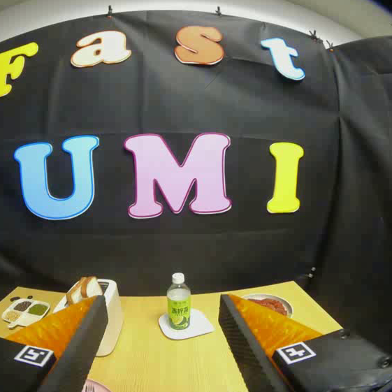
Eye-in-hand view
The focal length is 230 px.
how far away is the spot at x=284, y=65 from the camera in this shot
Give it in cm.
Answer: 81.5
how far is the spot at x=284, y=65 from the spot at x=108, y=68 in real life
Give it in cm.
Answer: 74.8
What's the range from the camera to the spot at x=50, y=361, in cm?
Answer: 5.0
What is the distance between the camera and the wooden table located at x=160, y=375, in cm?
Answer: 35.4
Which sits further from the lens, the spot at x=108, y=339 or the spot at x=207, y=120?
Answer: spot at x=207, y=120
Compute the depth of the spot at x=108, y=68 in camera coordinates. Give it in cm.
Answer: 68.9
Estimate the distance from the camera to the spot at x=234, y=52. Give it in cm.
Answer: 77.3
